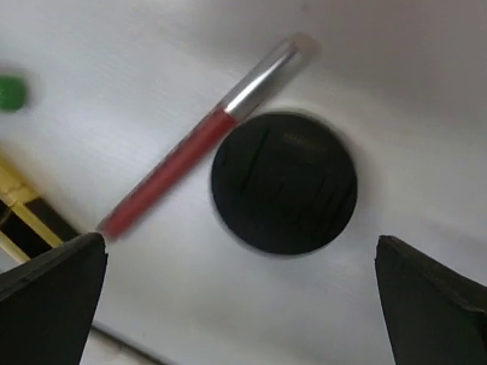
Prompt: How far off are the gripper fingertips from the round compact?
1: 101 mm
2: 200 mm
3: 51 mm
Response: 3

